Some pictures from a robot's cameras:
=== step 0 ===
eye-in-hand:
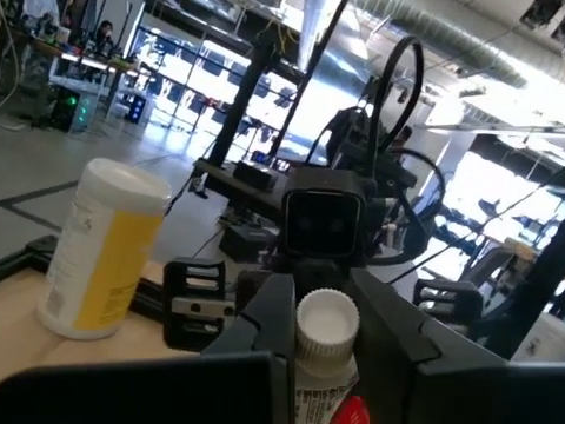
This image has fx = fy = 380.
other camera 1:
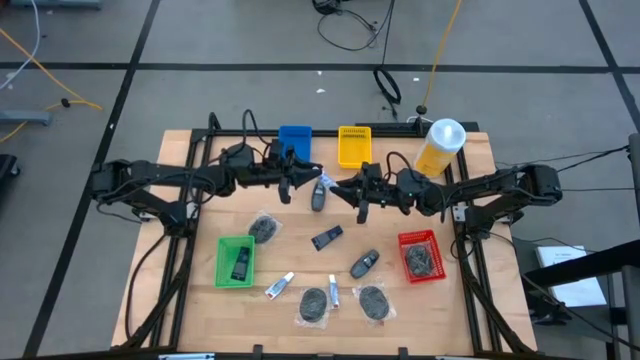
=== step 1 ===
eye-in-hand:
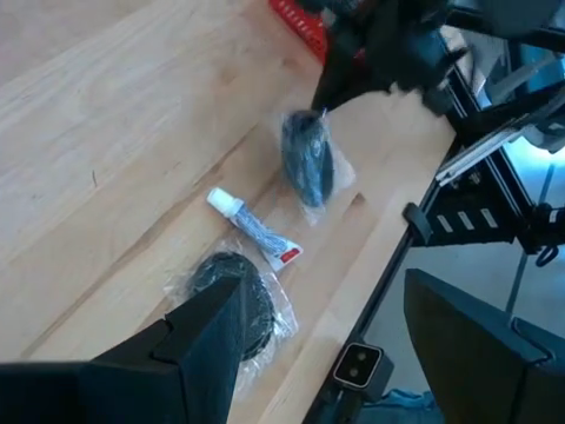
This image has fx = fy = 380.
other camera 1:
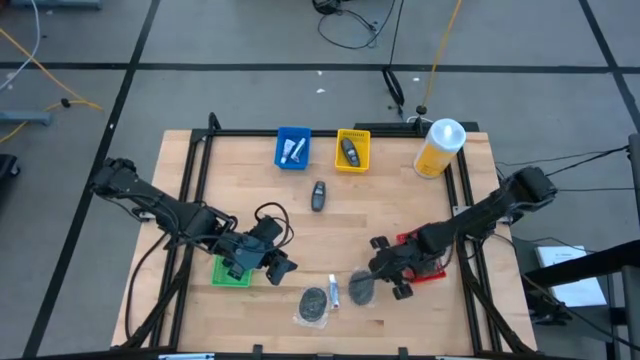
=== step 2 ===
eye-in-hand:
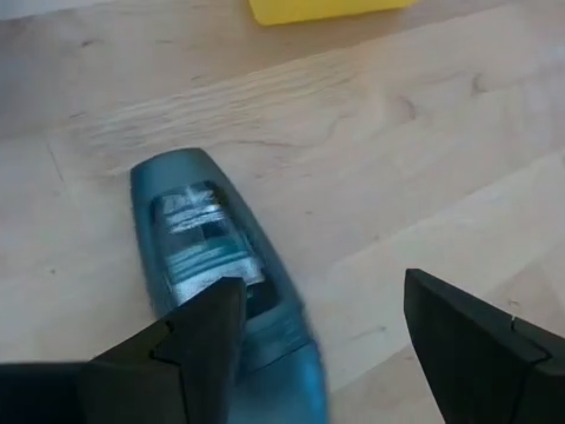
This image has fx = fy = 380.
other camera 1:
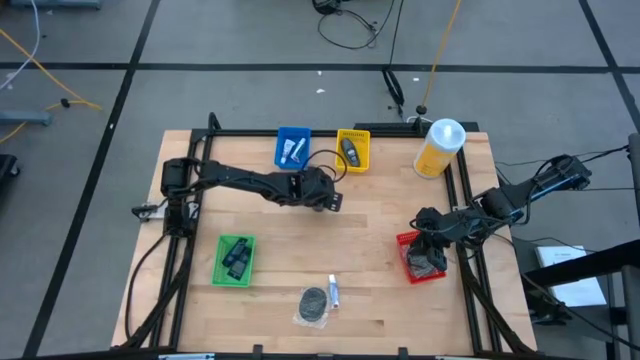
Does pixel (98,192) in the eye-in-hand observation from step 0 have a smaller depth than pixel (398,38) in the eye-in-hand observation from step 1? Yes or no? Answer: no
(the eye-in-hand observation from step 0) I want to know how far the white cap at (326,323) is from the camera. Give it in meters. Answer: about 0.09 meters
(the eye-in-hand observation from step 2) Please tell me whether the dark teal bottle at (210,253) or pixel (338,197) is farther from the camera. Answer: pixel (338,197)
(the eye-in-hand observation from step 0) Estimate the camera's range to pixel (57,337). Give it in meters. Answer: about 0.47 meters
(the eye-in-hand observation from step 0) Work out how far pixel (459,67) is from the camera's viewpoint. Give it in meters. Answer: about 4.25 meters
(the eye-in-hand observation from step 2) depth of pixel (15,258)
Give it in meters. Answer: about 0.14 meters
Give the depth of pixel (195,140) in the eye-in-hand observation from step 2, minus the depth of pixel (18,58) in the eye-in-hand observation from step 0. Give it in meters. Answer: -3.76 meters
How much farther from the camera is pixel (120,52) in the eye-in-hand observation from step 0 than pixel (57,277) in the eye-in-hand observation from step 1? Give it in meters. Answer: 4.46 meters
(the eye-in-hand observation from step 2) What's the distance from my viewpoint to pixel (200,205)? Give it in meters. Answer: about 0.13 meters
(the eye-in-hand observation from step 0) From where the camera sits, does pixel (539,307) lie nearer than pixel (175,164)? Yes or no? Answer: yes
